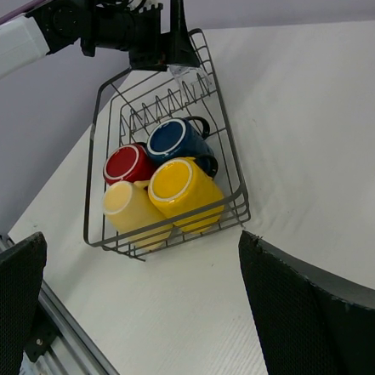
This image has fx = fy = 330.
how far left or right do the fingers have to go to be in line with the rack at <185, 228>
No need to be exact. Right: 6cm
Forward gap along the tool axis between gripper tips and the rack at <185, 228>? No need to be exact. 20cm
